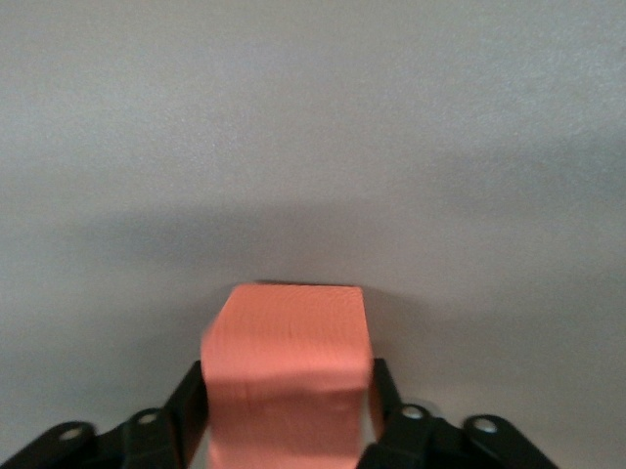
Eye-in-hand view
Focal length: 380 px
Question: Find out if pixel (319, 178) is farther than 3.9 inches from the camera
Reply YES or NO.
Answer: YES

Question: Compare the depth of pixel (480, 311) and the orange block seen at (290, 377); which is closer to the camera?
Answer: The orange block seen at (290, 377).

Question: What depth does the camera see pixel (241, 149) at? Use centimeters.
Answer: That's 16.6 centimeters.

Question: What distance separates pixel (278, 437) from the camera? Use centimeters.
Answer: I'd estimate 14.2 centimeters.

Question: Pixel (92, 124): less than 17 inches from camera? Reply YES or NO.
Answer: YES

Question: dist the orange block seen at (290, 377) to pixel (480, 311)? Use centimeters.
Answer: Somewhere around 9.2 centimeters.

